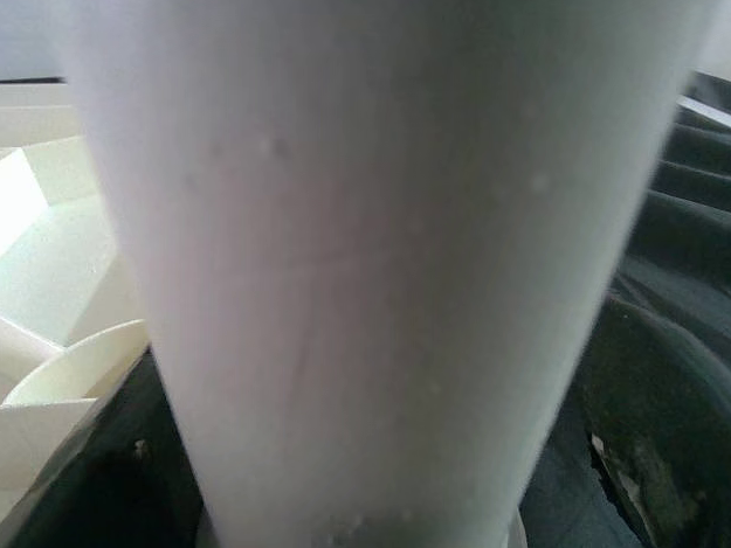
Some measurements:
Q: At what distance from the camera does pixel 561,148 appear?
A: ~5.5 cm
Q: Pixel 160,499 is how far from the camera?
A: ~6.4 cm
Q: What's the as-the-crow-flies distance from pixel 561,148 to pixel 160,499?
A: ~6.8 cm
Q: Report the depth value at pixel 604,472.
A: ~7.9 cm
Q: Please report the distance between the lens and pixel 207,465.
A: ~6.3 cm
